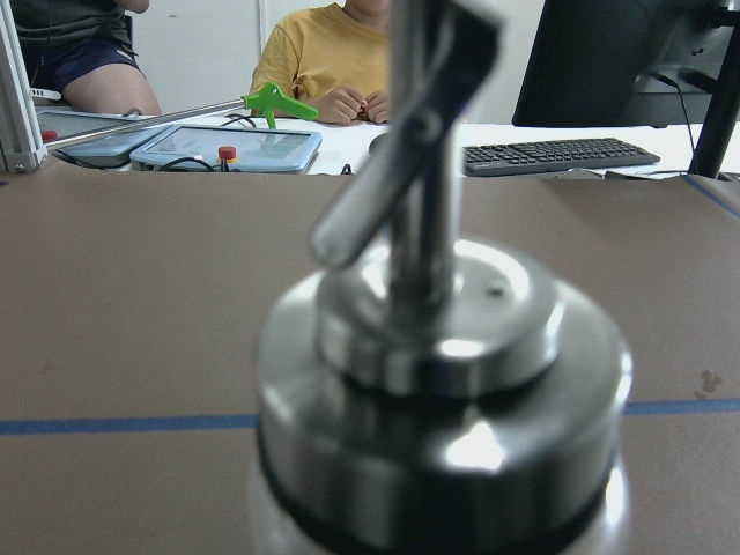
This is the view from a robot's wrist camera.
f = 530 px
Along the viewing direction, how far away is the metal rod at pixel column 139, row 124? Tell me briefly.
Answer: I'd say 0.989 m.
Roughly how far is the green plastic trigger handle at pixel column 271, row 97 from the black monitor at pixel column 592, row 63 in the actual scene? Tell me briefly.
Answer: Somewhere around 0.590 m.
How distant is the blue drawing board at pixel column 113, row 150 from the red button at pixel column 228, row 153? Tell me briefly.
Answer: Straight line: 0.210 m.
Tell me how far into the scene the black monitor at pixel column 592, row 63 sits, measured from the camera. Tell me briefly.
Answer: Close to 0.724 m.
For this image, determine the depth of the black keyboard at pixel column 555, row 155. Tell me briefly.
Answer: 1.048 m.
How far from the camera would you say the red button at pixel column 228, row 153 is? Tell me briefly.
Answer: Roughly 0.866 m.
